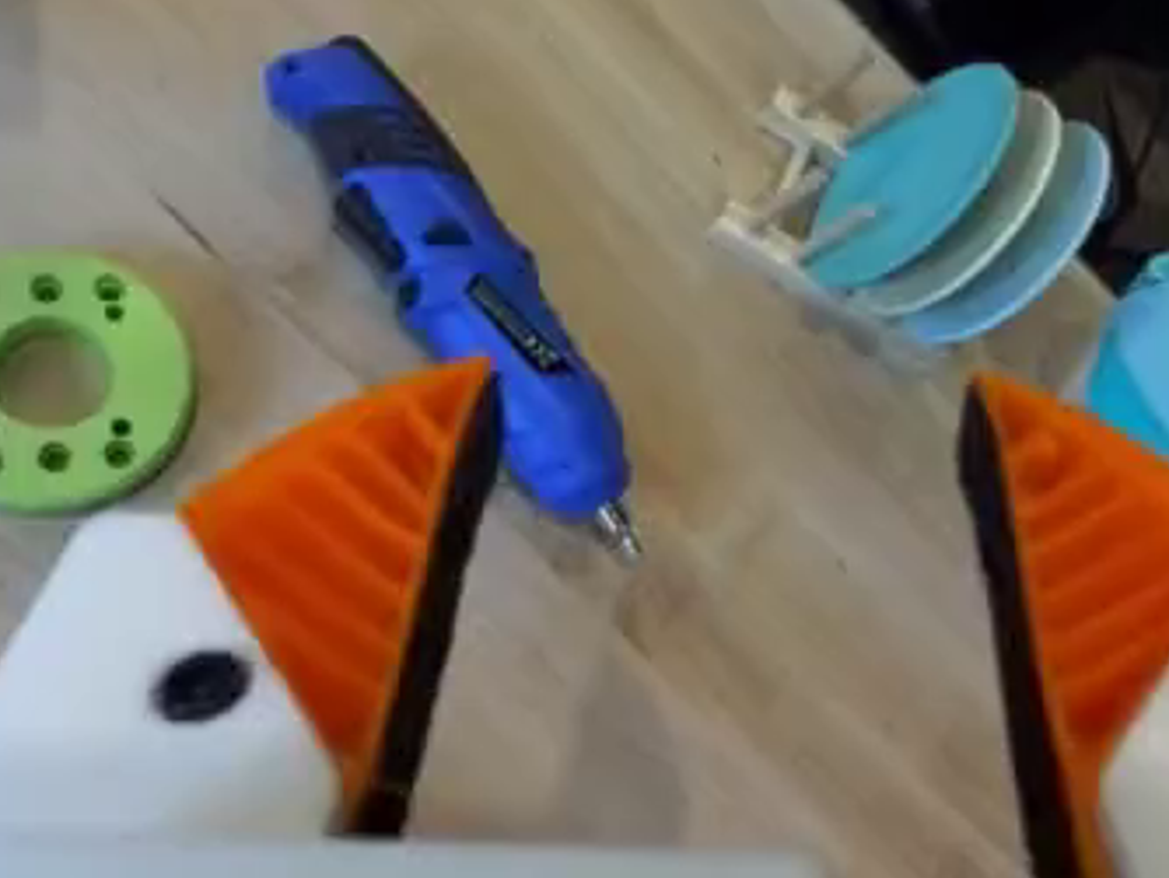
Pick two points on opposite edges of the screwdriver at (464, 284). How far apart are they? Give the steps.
Real size ≈ 22.4 cm
Endpoints: (305, 50), (631, 531)
Apparent size = √((631 - 305)² + (531 - 50)²) = 581 px
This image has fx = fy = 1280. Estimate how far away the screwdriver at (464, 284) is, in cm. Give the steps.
Depth = focal length × real size / apparent size = 1280 × 22.4 / 581 = 49.3 cm
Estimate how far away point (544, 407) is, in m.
0.475
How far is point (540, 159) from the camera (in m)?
0.555
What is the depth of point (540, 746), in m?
0.484
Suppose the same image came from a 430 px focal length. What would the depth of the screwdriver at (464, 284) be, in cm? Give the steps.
Depth = focal length × real size / apparent size = 430 × 22.4 / 581 = 16.6 cm
